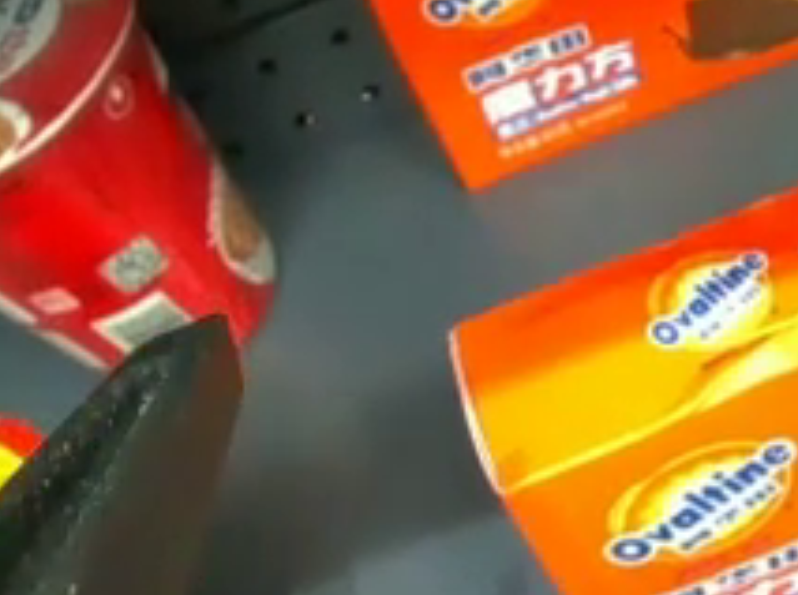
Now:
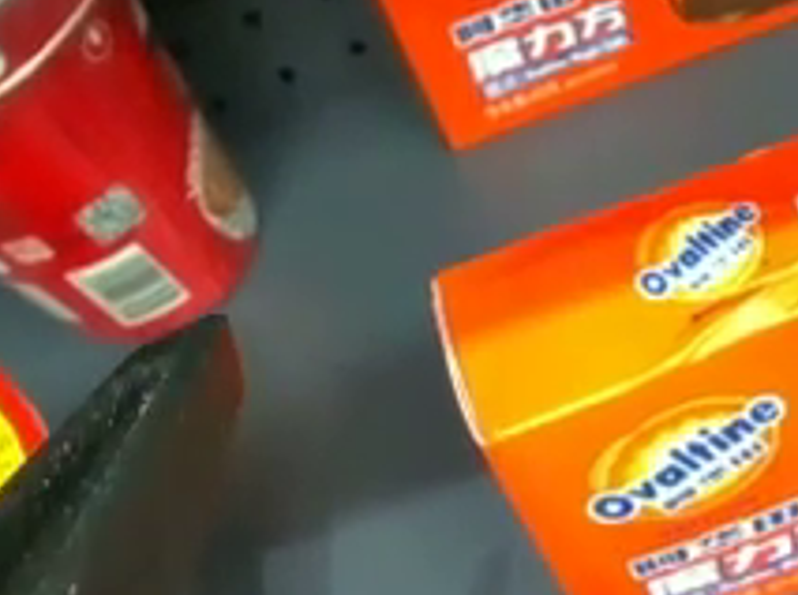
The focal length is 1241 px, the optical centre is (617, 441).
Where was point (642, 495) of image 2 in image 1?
[659, 538]
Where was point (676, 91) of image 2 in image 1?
[685, 128]
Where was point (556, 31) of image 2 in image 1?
[566, 73]
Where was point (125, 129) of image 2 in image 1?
[147, 180]
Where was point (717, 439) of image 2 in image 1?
[731, 482]
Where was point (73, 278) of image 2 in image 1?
[98, 327]
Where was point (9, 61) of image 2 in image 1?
[35, 120]
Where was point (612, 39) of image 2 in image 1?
[622, 79]
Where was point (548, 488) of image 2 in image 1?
[567, 532]
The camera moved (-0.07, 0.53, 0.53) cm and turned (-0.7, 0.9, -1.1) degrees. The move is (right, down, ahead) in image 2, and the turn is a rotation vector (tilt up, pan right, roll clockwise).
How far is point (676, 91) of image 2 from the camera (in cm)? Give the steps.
In image 1: (685, 128)
Lens distortion: small
With the camera's turn undone = (685, 128) rotated by (0.7, -0.9, 1.1) degrees = (672, 113)
Shift in y = 113 - 91 = 22 px
Pixels from centre = 113 - 441 = -328 px
Depth = (focal length * move down - pixels from centre * move ahead) / shift = (1241 * 0.53 - (-328) * 0.53) / 22 = (657.73 - (-173.84)) / 22 = 831.57 / 22 = 37.8 cm
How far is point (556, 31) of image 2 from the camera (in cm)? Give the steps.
In image 1: (566, 73)
Lens distortion: small
With the camera's turn undone = (566, 73) rotated by (0.7, -0.9, 1.1) degrees = (553, 55)
Shift in y = 55 - 31 = 24 px
Pixels from centre = 55 - 441 = -386 px
Depth = (focal length * move down - pixels from centre * move ahead) / shift = (1241 * 0.53 - (-386) * 0.53) / 24 = (657.73 - (-204.58)) / 24 = 862.31 / 24 = 35.9 cm
